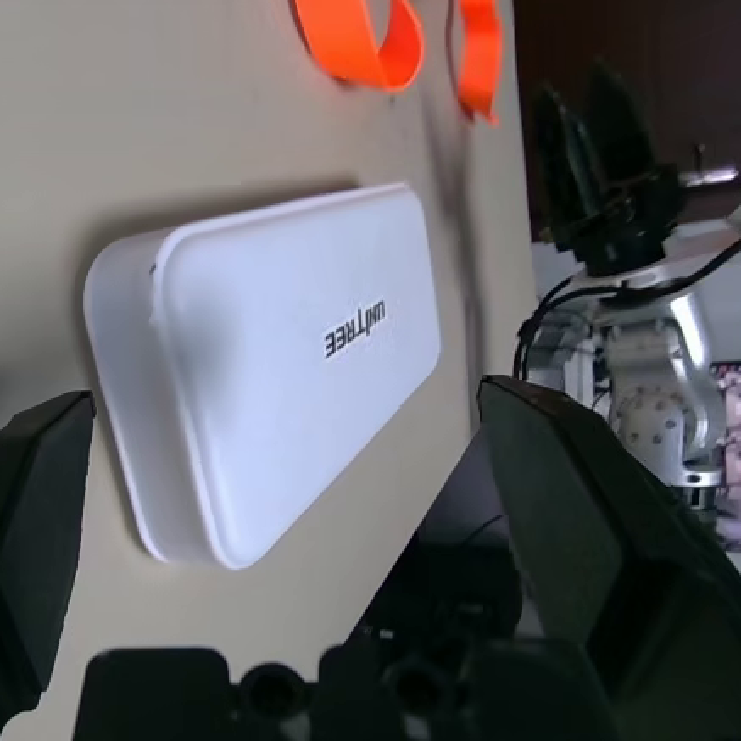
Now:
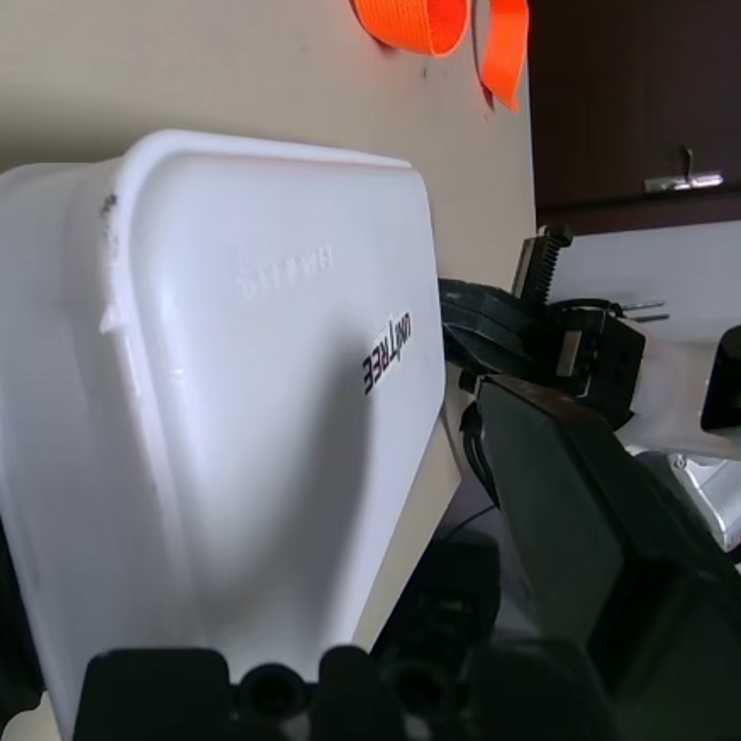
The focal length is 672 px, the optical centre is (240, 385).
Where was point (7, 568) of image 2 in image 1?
moved
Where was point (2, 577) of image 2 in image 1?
moved
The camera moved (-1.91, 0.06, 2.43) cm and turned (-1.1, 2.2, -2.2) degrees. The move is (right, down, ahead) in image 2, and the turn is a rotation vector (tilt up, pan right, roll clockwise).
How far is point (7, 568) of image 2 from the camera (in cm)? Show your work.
Match in image 1: it moved, so can't triangulate
Depth ≈ 8.1 cm
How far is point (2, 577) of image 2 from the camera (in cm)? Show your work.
Match in image 1: it moved, so can't triangulate
Depth ≈ 8.0 cm
